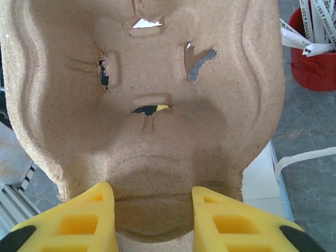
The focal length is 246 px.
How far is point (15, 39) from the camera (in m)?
0.087
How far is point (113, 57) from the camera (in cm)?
11.9
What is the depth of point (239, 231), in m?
0.071
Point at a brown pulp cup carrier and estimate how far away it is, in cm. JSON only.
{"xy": [142, 83], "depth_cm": 12.2}
